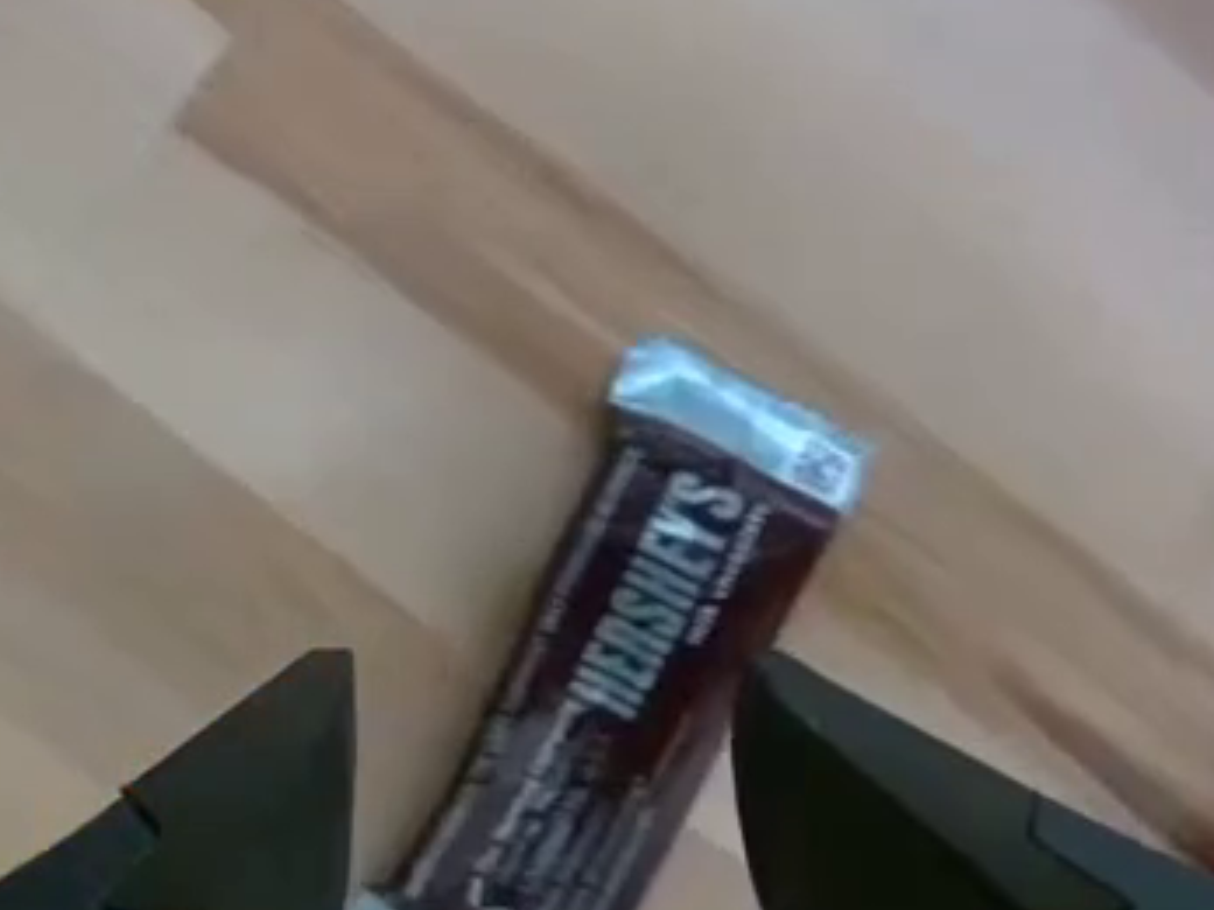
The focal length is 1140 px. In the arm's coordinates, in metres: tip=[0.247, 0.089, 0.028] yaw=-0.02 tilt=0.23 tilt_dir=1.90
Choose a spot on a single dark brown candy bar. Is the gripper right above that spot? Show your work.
Single dark brown candy bar: pixel (638, 691)
Going straight down, the gripper lands at: (570, 639)
Gap right in the picture ≈ 0.008 m
Gap up in the picture ≈ -0.007 m
Picture right, in the arm's axes = (cos(yaw), sin(yaw)) = (cos(-0.02), sin(-0.02)) = (1.000, -0.020)
Picture up, in the arm's axes = (-sin(yaw), cos(yaw)) = (0.020, 1.000)
Move = gap right * picture right + gap up * picture up = 0.008 * (1.000, -0.020) + (-0.007) * (0.020, 1.000) = (0.008, -0.007) m
Goal = tip + move = (0.247, 0.089) + (0.008, -0.007) = (0.255, 0.082) m
Distance to move = sqrt(0.008^2 + (-0.007)^2) = 0.011 m
Lined up (within 0.02 m)? 0.011 < 0.02, so yes
